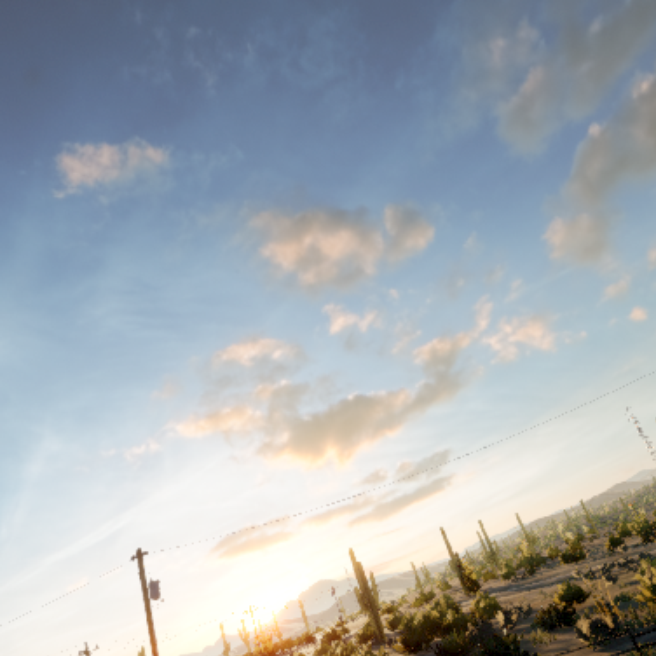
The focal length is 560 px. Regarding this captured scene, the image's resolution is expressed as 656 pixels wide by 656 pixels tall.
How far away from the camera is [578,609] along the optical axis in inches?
1114

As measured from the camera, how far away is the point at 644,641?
17.2 meters

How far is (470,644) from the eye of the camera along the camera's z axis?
1084 inches

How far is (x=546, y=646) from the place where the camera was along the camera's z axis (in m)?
21.7

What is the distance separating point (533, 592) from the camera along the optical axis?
46181 mm

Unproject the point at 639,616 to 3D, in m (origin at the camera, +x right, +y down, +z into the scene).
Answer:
(12.23, 11.51, 21.20)

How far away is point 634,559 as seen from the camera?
43965 mm

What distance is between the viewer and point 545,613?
25.4 m

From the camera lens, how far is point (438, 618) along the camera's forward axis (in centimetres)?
4152

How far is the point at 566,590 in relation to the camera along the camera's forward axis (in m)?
28.9
